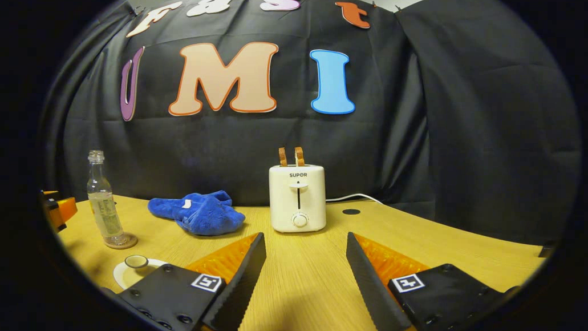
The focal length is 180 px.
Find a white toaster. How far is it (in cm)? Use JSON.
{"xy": [296, 181], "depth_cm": 38.8}
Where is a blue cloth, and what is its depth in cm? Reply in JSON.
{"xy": [210, 217], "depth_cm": 34.3}
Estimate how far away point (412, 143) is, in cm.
66.2
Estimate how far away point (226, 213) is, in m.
0.407
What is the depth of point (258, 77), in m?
0.591
